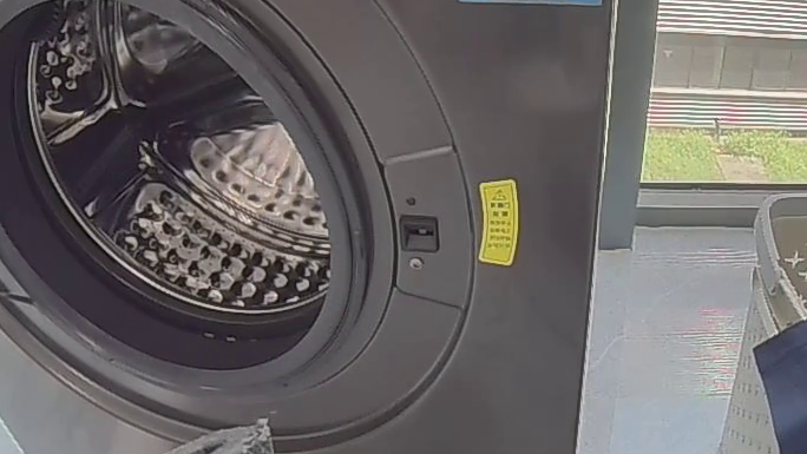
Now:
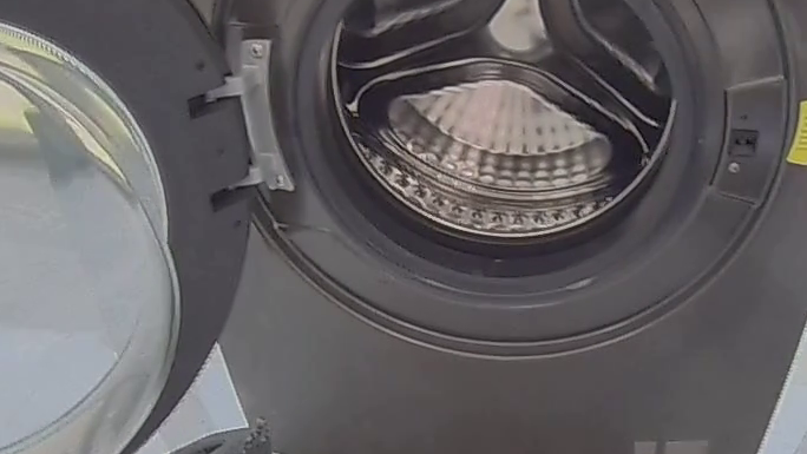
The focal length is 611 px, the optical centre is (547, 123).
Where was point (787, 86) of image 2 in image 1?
[457, 161]
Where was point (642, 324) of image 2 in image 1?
[362, 432]
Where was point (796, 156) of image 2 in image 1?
[491, 253]
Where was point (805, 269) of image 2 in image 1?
[549, 387]
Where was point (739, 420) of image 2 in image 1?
out of view
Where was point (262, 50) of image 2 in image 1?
out of view
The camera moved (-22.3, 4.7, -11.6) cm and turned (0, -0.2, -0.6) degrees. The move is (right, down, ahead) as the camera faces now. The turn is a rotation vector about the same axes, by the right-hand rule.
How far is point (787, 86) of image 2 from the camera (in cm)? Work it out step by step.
Same point in image 1: (457, 161)
Lens distortion: too large to triangulate
Estimated depth ~ 43.6 cm
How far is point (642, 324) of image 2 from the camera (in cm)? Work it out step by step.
Same point in image 1: (362, 432)
Lens distortion: too large to triangulate
Estimated depth ~ 53.0 cm
